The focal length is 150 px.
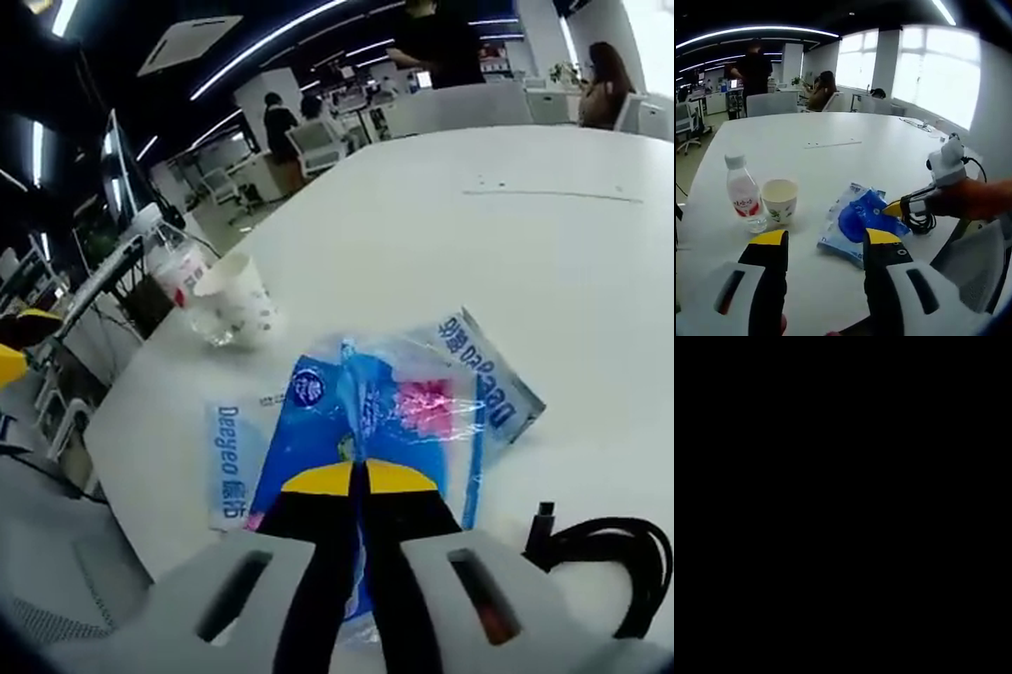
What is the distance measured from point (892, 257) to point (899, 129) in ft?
3.877

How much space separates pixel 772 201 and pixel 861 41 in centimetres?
445.8

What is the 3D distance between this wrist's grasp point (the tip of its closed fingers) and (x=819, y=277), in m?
0.164

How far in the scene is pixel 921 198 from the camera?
232 mm

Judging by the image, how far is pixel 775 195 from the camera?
0.260m

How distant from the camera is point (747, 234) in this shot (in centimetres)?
23.5

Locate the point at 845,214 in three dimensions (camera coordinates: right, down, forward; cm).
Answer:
(0.5, 10.4, 32.5)

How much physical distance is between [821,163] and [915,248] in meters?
0.396

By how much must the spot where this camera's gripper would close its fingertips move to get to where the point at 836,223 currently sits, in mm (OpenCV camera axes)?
(4, 70, 178)

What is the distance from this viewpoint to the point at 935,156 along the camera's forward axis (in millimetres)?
227

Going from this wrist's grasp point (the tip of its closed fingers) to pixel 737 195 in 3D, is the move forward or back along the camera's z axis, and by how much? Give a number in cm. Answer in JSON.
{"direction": "forward", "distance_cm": 5.6}

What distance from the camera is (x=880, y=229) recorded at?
0.283 meters

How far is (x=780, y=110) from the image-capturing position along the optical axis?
1.067 meters

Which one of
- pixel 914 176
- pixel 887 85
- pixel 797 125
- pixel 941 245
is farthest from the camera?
pixel 887 85

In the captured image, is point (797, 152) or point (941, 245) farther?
point (797, 152)

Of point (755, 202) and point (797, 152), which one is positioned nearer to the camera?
point (755, 202)

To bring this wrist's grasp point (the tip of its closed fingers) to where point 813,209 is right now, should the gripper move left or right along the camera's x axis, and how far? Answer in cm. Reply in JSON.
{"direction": "left", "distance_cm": 5.5}

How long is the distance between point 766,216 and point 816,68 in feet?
20.745

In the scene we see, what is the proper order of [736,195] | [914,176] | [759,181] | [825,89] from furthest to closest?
[825,89], [914,176], [759,181], [736,195]

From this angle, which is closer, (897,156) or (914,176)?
(914,176)

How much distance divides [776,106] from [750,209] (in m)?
1.088

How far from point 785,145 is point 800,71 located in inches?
241.32

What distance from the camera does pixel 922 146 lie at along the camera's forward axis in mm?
884

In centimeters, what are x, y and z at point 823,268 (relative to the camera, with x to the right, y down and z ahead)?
(-3.2, 18.2, 22.0)

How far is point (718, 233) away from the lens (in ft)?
0.681

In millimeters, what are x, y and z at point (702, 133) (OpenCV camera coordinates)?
(-2943, -740, 1955)

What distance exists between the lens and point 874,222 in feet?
0.947
